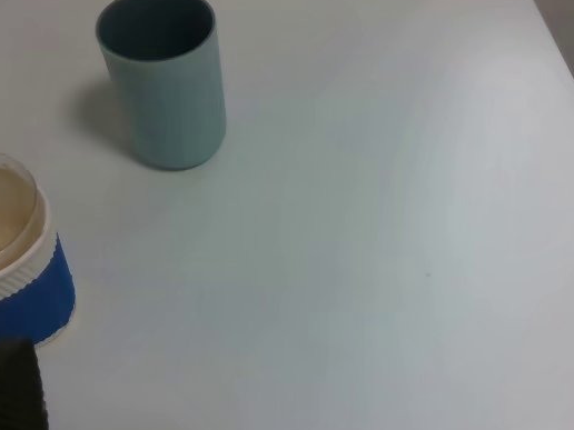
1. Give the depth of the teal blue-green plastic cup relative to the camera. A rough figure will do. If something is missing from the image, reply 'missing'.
Close to 38 centimetres.
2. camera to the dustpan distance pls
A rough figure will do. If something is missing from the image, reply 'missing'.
missing
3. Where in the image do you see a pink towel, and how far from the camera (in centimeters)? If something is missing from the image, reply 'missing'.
missing
